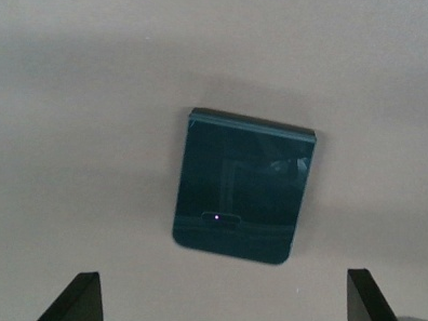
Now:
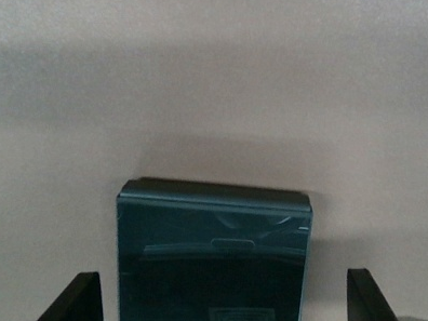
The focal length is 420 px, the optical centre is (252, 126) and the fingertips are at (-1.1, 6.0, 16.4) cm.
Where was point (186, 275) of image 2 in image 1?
[227, 175]
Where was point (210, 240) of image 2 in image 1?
[246, 152]
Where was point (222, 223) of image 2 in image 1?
[256, 143]
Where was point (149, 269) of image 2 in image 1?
[203, 168]
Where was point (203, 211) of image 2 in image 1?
[245, 130]
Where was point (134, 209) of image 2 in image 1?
[200, 125]
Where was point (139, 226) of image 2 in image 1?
[201, 137]
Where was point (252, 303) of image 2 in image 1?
[268, 202]
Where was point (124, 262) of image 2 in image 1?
[187, 162]
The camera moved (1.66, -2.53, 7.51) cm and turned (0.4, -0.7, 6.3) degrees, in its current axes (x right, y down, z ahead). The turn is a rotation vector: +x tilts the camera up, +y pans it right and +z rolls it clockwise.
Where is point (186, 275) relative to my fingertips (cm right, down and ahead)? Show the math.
In image 1: (227, 175)
Lens distortion: small
Without the rotation = (227, 175) rotated by (-0.4, 0.7, -6.3) degrees = (238, 180)
Disparity in y = 180 − 275 = -95 px
Pixels from centre = 180 − 126 = 54 px
Depth = (focal length × move down − pixels from centre × move ahead) / disparity = (420 × (-2.53) − 54 × 7.51) / (-95) = (-1062.6 − 405.54) / (-95) = -1468.14 / (-95) = 15.5 cm
Right of the camera = (x − centre x) × depth / focal length = (186 − 252) × 15.5 / 420 = -2.4 cm
Down from the camera = (y − centre y) × depth / focal length = (275 − 126) × 15.5 / 420 = 5.5 cm
From the fingertips = (right, down, depth) − fingertips = (-2.4, 5.5, 15.5) − (-1.1, 6.0, 16.4) = (-1.3, -0.5, -0.9) cm
Between the fingers? yes
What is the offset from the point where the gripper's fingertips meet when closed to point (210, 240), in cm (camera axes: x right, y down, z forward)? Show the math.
In image 1: (246, 152)
Lens distortion: small
Without the rotation = (246, 152) rotated by (-0.4, 0.7, -6.3) degrees = (254, 155)
Disparity in y = 155 − 240 = -85 px
Pixels from centre = 155 − 126 = 29 px
Depth = (focal length × move down − pixels from centre × move ahead) / disparity = (420 × (-2.53) − 29 × 7.51) / (-85) = (-1062.6 − 217.79) / (-85) = -1280.39 / (-85) = 15.1 cm
Right of the camera = (x − centre x) × depth / focal length = (210 − 252) × 15.1 / 420 = -1.5 cm
Down from the camera = (y − centre y) × depth / focal length = (240 − 126) × 15.1 / 420 = 4.1 cm
From the fingertips = (right, down, depth) − fingertips = (-1.5, 4.1, 15.1) − (-1.1, 6.0, 16.4) = (-0.4, -1.9, -1.3) cm
Between the fingers? no
